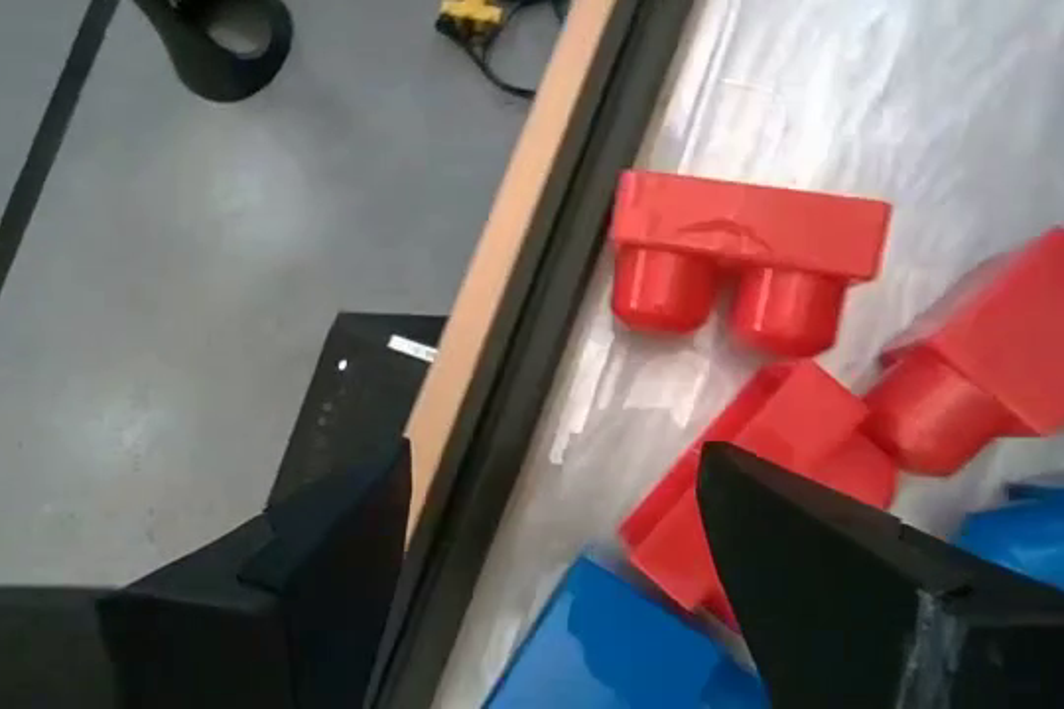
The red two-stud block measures 38 mm across.
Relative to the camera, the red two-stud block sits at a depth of 159 mm.
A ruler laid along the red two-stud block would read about 60 mm.
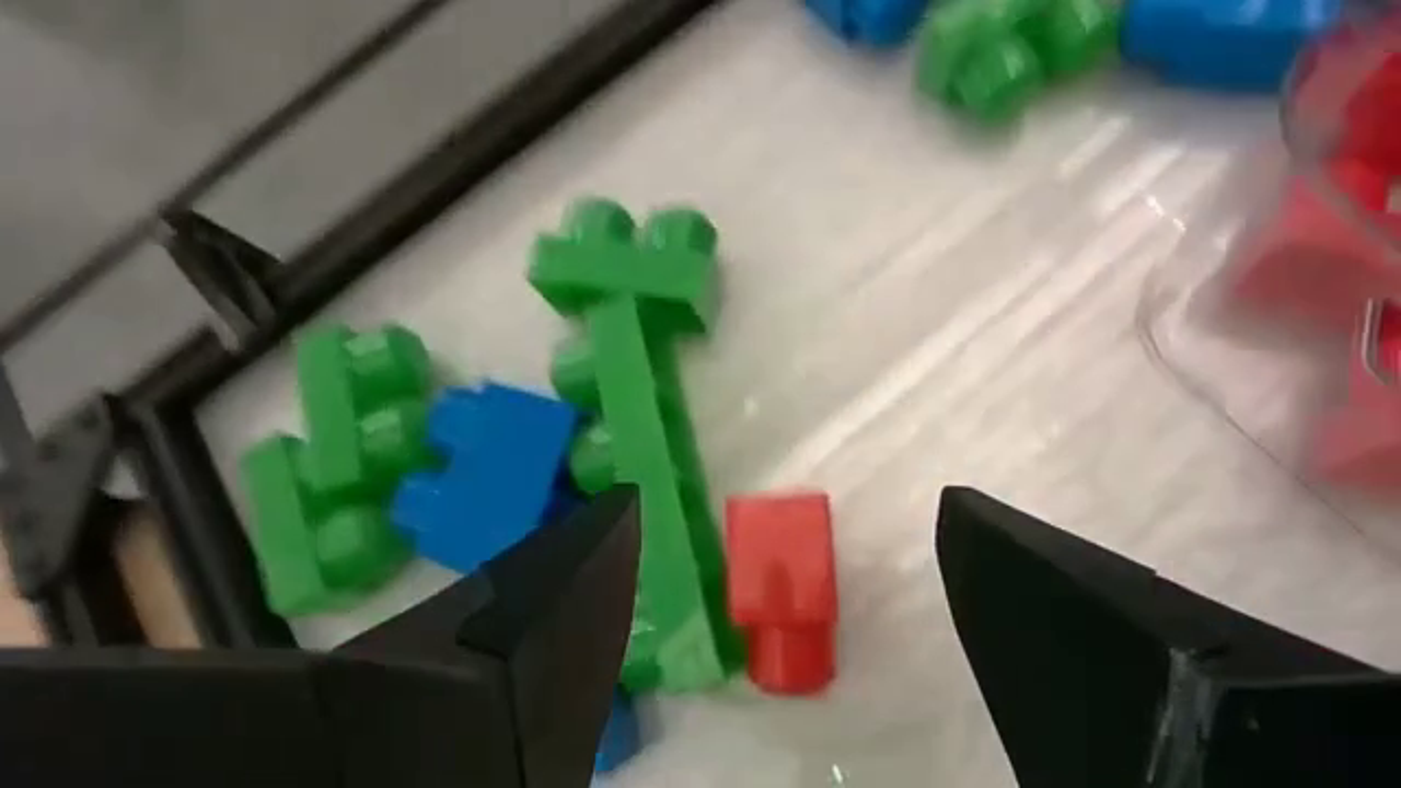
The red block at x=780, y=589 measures 31 mm across.
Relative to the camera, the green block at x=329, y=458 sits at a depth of 241 mm.
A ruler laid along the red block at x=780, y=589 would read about 57 mm.
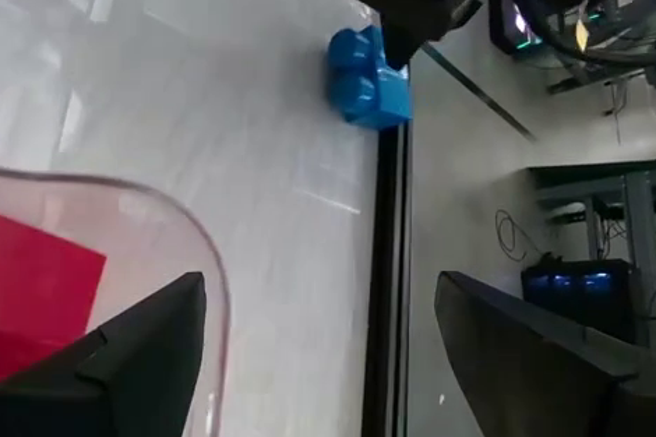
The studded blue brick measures 60 mm across.
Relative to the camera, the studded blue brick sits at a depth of 311 mm.
